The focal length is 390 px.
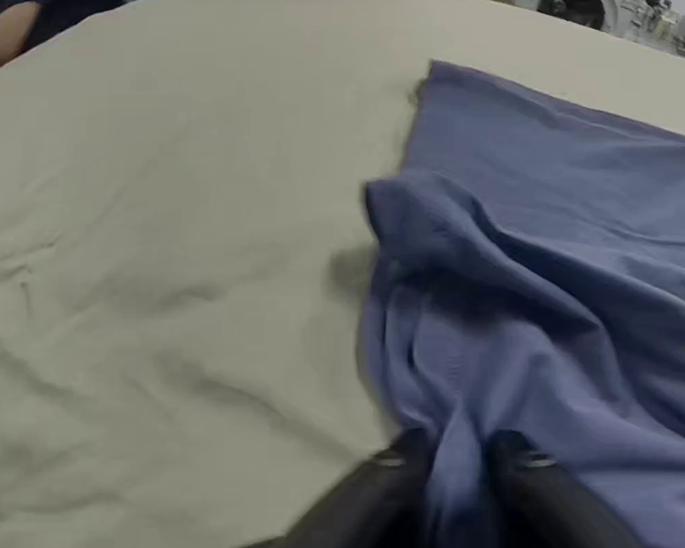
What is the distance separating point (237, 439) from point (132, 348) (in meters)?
0.053

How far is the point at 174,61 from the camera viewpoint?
12.91 inches

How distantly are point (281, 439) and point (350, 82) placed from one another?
0.250 metres

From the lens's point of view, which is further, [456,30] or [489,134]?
[456,30]

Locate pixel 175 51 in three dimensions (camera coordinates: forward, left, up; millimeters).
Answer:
(354, 192, 224)

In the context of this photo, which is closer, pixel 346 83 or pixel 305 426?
pixel 305 426

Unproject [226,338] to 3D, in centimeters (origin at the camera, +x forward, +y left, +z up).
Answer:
(13.2, 4.1, -2.2)

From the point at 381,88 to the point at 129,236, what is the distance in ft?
0.640

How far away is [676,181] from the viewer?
188 mm

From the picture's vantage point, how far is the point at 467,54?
1.104 ft

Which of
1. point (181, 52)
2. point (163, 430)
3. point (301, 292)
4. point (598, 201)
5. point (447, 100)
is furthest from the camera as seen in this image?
point (181, 52)

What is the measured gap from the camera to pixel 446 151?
0.208m

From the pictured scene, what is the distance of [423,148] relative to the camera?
20.5cm

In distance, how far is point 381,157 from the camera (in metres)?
0.200

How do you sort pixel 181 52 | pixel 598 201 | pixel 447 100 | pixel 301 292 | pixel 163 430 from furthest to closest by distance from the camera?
1. pixel 181 52
2. pixel 447 100
3. pixel 598 201
4. pixel 301 292
5. pixel 163 430

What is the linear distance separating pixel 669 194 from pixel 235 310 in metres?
0.257

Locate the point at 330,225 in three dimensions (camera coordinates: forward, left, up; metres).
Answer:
(0.167, 0.005, 0.020)

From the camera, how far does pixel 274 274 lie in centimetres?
15.0

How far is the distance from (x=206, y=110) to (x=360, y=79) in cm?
11.5

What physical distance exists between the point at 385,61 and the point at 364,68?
0.092 feet

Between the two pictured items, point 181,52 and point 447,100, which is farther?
point 181,52

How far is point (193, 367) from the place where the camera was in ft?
0.412

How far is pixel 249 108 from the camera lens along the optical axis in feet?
0.802
